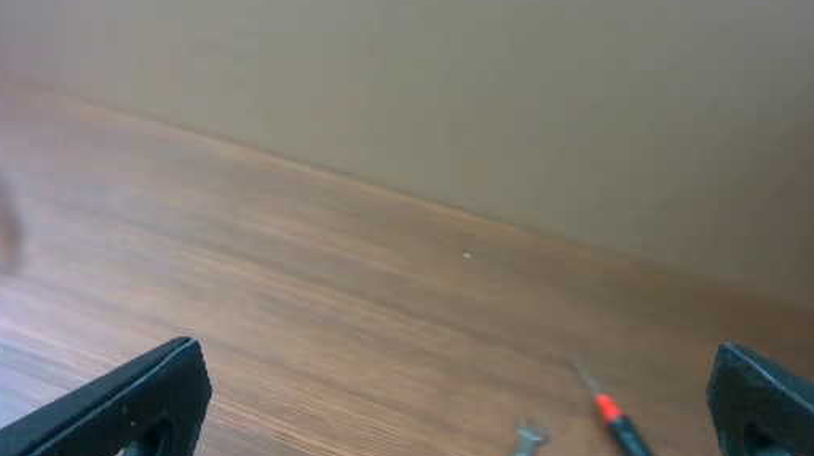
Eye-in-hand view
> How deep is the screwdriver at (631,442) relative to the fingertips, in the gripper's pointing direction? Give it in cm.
Around 16.7 cm forward.
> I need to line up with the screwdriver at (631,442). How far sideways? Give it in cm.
11.4 cm to the right, more or less.
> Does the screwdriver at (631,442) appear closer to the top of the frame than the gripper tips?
No.
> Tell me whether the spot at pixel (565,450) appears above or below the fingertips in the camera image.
The spot at pixel (565,450) appears below the fingertips in the camera image.
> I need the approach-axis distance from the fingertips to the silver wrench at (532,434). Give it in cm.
The silver wrench at (532,434) is 17.4 cm ahead.
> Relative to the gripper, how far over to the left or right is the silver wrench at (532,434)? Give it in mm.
49 mm to the right, more or less.
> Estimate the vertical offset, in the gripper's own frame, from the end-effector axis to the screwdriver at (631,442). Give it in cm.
Go 23.2 cm down.
